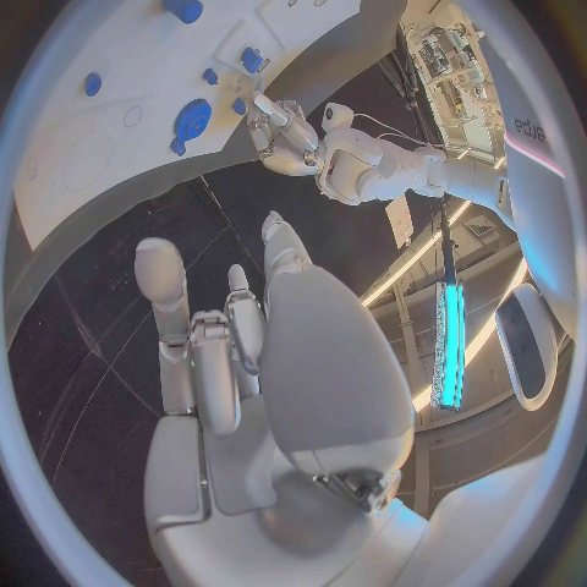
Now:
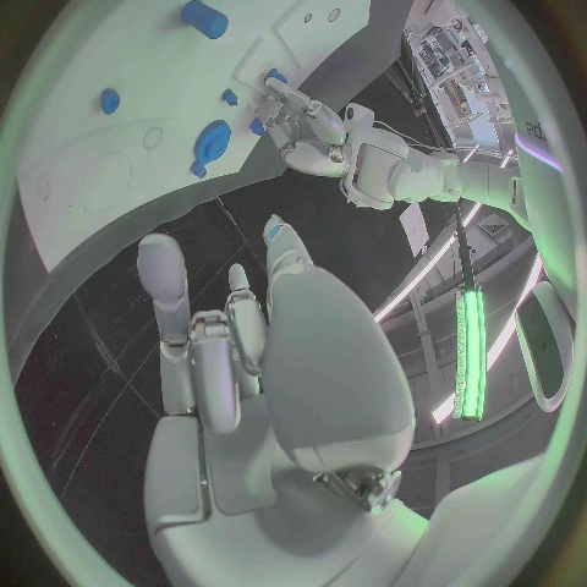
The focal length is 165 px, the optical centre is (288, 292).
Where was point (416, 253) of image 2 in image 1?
[400, 245]
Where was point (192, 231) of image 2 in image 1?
[175, 212]
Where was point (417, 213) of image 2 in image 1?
[403, 205]
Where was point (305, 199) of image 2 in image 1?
[290, 184]
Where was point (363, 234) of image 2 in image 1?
[348, 222]
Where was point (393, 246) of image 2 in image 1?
[377, 236]
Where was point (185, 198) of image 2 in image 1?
[165, 176]
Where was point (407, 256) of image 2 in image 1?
[392, 247]
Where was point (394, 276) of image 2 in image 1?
[377, 266]
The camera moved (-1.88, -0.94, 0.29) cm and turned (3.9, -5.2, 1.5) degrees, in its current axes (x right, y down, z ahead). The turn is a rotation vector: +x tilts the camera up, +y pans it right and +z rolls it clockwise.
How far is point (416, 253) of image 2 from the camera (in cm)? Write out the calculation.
Same point in image 1: (400, 245)
Lens distortion: too large to triangulate
Depth by eye ≈ 103.8 cm
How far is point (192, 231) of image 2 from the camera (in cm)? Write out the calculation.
Same point in image 1: (175, 212)
Lens distortion: too large to triangulate
Depth by eye ≈ 74.6 cm
